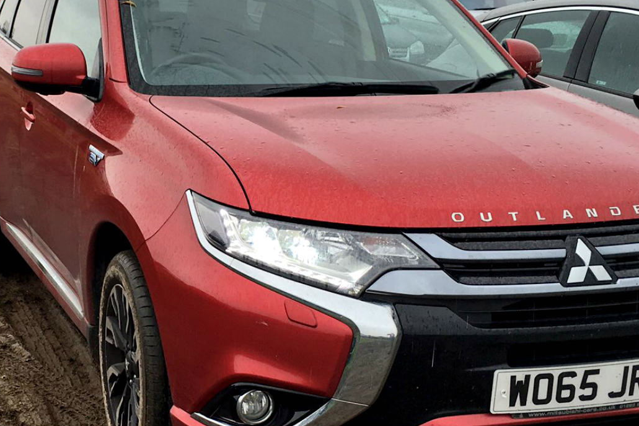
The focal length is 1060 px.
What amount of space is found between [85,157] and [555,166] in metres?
1.71

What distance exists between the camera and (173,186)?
10.4 ft

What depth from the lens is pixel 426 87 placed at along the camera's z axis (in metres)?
4.15

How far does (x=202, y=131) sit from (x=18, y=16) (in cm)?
279

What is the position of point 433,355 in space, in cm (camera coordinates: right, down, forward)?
(30, 37, 279)

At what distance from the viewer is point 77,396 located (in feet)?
14.3

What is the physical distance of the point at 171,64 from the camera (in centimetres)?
396

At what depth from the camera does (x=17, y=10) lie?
575 centimetres

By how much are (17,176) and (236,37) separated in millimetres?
1530

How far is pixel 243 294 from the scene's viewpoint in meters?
2.85

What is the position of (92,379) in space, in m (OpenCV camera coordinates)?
(-0.99, 0.72, 4.56)

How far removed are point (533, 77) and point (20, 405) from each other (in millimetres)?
2660

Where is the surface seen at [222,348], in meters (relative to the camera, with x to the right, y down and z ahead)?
(-0.27, 0.37, 2.92)

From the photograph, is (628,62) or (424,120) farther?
(628,62)

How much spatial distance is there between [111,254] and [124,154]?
0.42 metres

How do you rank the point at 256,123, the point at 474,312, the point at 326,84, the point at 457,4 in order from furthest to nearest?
the point at 457,4
the point at 326,84
the point at 256,123
the point at 474,312

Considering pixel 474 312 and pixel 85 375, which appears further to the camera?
pixel 85 375

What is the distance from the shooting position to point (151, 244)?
319 centimetres

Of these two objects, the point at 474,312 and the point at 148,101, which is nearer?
the point at 474,312

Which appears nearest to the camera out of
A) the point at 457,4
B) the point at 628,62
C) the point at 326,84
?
the point at 326,84

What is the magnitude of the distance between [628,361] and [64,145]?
230cm

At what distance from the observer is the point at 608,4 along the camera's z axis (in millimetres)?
6518

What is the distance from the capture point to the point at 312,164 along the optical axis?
3.06m
